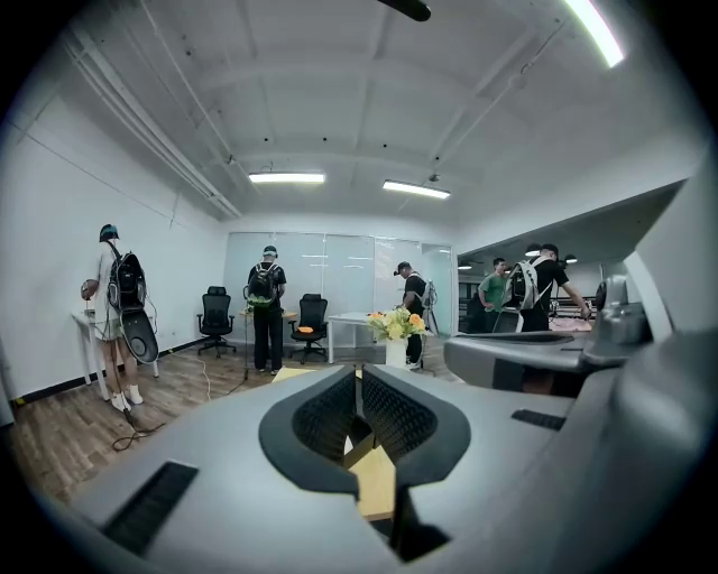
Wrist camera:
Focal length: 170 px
- What's the straight distance from the spot at pixel (319, 198) over to the spot at pixel (447, 311)?
A) 3.79m B) 7.06m
- A
- distance camera the spot at pixel (321, 327)
A) 5.38m B) 2.70m
- B
- From the camera's viewpoint, is the spot at pixel (388, 205) closer in than the spot at pixel (388, 185)?
A) Yes B) No
- B
- What is the true 3D distance from the spot at pixel (461, 179) to the spot at pixel (388, 185)?
A) 1.73m B) 1.06m C) 2.84m
- A
- distance from camera to the spot at pixel (447, 311)?
A) 3.62m B) 1.55m C) 2.36m
- A
- What's the depth to the spot at pixel (412, 261)?
A) 3.56m B) 1.83m
- A
